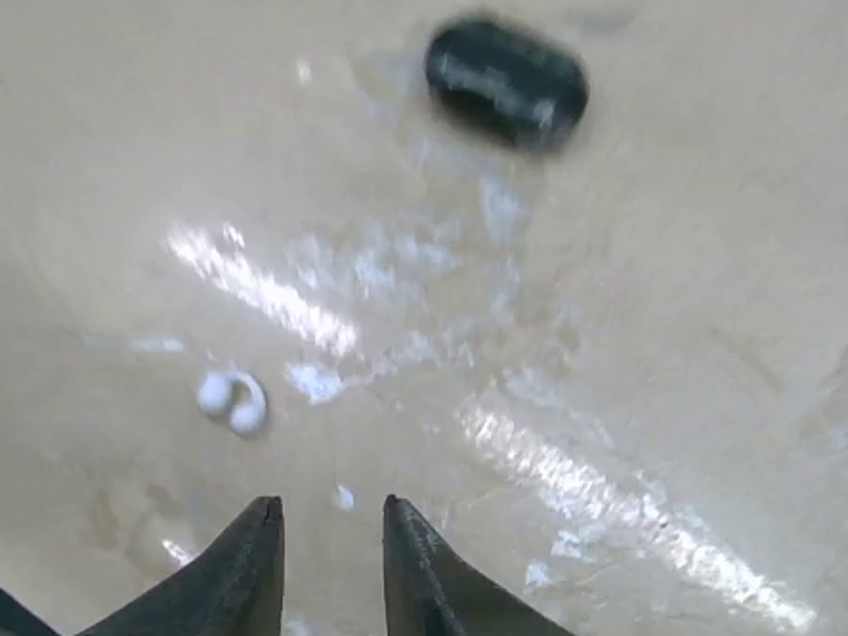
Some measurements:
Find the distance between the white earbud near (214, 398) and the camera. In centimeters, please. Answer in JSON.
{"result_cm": 30.0}
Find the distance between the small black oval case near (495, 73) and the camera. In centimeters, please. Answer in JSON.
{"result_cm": 28.3}
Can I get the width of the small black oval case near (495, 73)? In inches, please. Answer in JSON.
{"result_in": 1.6}
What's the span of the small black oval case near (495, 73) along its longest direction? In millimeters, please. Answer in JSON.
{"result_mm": 66}
